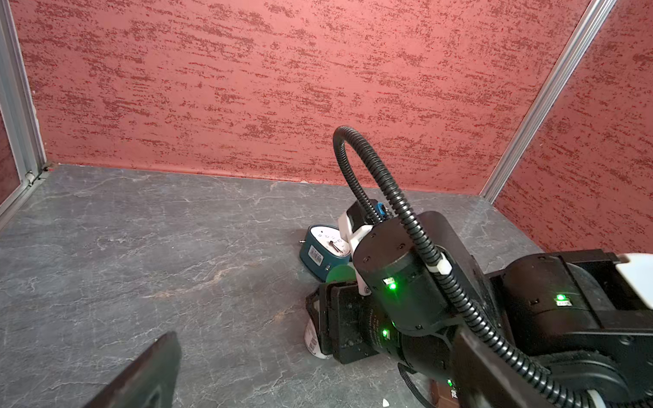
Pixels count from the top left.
[request] depth of the point at (632, 194)
(A) 678 mm
(B) 454 mm
[reply] (A)
[request] What's the distance from my viewpoint to the point at (449, 45)?
(A) 1167 mm
(B) 211 mm
(C) 373 mm
(D) 660 mm
[reply] (D)
[request] Looking at this photo, what's the depth of the point at (152, 235)?
(A) 480 mm
(B) 687 mm
(C) 1408 mm
(D) 984 mm
[reply] (A)
[request] Which sits closer to the camera, the point at (78, 255) or the point at (630, 264), in this frame?
(A) the point at (78, 255)
(B) the point at (630, 264)
[reply] (B)
[request] Determine whether the point at (75, 100) is located at a distance greater than 200 mm from the camera.
(A) Yes
(B) No
[reply] (A)
[request] From the camera, how far is the point at (217, 245)?
(A) 501 mm
(B) 756 mm
[reply] (A)
